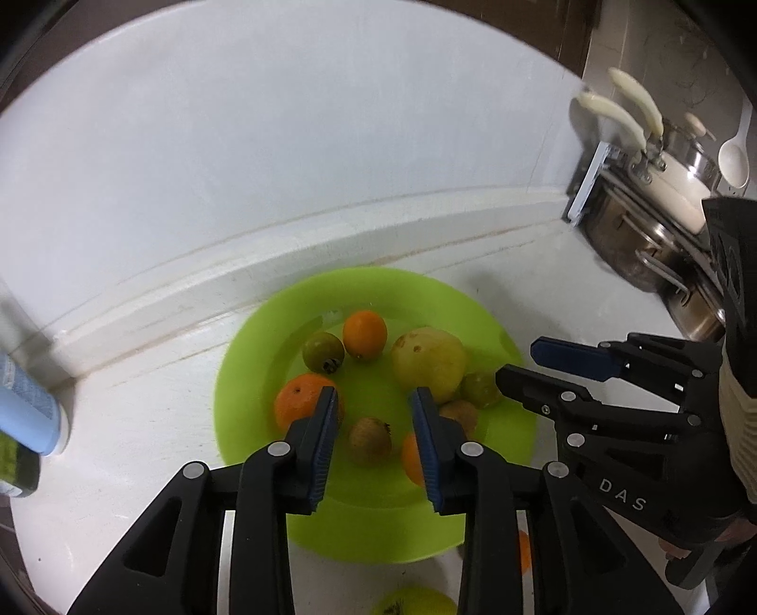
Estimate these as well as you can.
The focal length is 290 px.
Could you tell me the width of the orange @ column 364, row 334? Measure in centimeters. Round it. 3 centimetres.
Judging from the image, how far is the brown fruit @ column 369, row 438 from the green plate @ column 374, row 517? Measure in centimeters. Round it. 5 centimetres.
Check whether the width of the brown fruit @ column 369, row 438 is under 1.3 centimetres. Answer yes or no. No.
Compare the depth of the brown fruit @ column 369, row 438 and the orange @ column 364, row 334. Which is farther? The orange.
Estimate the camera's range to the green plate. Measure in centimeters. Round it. 14 centimetres.
